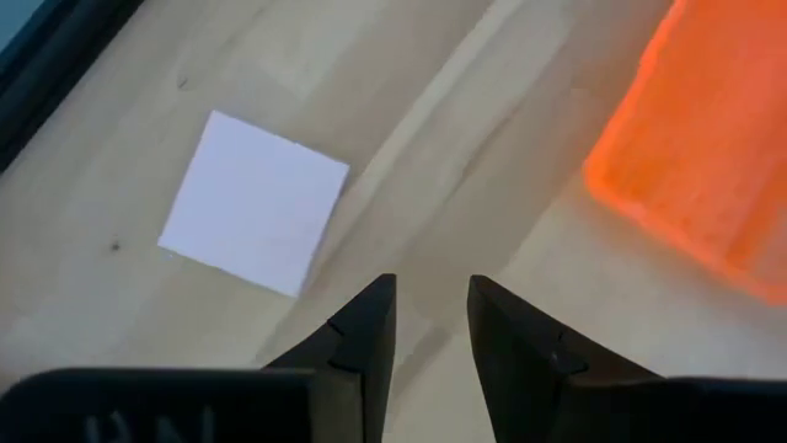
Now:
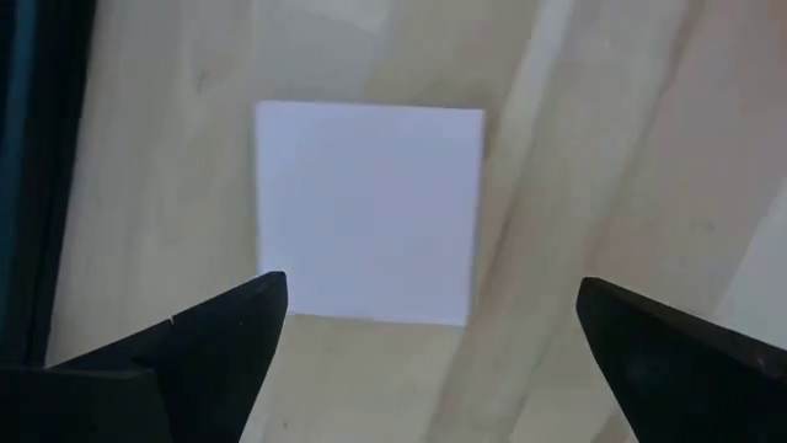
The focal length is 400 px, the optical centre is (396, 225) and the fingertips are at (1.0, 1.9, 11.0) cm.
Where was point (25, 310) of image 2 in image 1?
out of view
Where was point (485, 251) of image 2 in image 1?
[324, 254]
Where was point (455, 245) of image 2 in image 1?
[306, 242]
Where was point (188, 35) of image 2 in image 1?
[184, 53]
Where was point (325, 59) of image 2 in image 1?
[263, 101]
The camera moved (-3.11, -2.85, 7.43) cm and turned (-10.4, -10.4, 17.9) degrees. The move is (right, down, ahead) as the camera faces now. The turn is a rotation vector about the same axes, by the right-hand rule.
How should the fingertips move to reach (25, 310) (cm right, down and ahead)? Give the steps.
Match in image 1: out of view, so can't triangulate
Estimated depth ≈ 15.6 cm
Right of the camera ≈ -14.7 cm
Down from the camera ≈ 3.4 cm
Offset = (right, down, depth) − fingertips = (-14.7, 3.4, 15.6) − (1.0, 1.9, 11.0) = (-15.7, 1.5, 4.6) cm
Between the fingers? no
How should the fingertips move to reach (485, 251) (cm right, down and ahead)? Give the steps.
Match in image 1: (324, 254)
Lens distortion: small
Corrected for the turn = (324, 254) rotated by (10.4, 10.4, -17.9) degrees = (397, 192)
Parallax in x = 397 − 485 = -88 px
Pixels from centre = 397 − 396 = 1 px
Depth = (focal length × move right − pixels from centre × move ahead) / parallax = (400 × (-3.11) − 1 × 7.43) / (-88) = (-1244 − 7.43) / (-88) = -1251.43 / (-88) = 14.2 cm
Right of the camera = (x − centre x) × depth / focal length = (485 − 396) × 14.2 / 400 = 3.2 cm
Down from the camera = (y − centre y) × depth / focal length = (251 − 225) × 14.2 / 400 = 0.9 cm
Offset = (right, down, depth) − fingertips = (3.2, 0.9, 14.2) − (1.0, 1.9, 11.0) = (2.2, -1.0, 3.2) cm
Between the fingers? no
